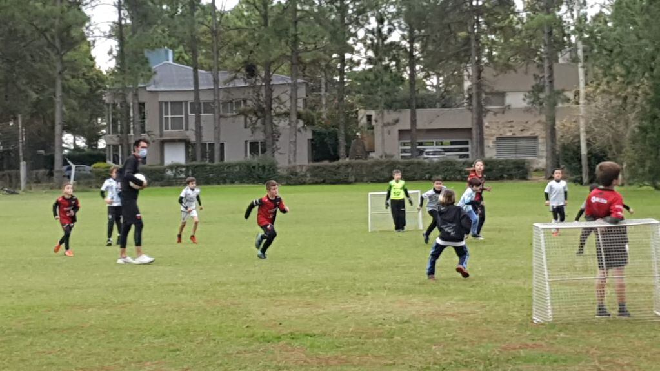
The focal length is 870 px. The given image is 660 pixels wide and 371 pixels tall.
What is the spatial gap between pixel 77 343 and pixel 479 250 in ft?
33.5

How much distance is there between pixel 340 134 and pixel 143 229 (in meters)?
42.6

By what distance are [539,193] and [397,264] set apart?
2849 centimetres

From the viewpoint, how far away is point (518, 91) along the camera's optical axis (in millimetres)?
68625

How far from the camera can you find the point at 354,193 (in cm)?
4550

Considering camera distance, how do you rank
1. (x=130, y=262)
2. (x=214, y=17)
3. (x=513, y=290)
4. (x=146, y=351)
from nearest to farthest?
(x=146, y=351) → (x=513, y=290) → (x=130, y=262) → (x=214, y=17)

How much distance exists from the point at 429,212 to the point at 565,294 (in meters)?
10.7

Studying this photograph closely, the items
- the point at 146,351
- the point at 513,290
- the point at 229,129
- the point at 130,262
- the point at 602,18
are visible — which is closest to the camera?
the point at 146,351

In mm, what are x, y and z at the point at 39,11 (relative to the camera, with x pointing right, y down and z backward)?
(-18811, -11220, -56531)

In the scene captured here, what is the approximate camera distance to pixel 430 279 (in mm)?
11836

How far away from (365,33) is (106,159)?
25.9 metres

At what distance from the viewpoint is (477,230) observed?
1938 cm

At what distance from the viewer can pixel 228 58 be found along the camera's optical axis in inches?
2704

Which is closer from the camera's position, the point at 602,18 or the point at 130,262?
the point at 130,262

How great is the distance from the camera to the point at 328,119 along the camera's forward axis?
7675cm

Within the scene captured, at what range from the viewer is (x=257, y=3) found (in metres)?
61.0

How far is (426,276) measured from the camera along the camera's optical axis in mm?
12281

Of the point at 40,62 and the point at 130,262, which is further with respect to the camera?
the point at 40,62

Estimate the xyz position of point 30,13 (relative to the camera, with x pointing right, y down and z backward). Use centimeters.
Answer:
(-1958, -1120, -5706)

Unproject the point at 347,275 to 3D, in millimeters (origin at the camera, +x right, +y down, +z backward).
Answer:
(254, 1305, -12727)

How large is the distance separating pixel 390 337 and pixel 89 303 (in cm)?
404

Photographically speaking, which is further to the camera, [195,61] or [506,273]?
[195,61]

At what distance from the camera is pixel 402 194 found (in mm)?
22422
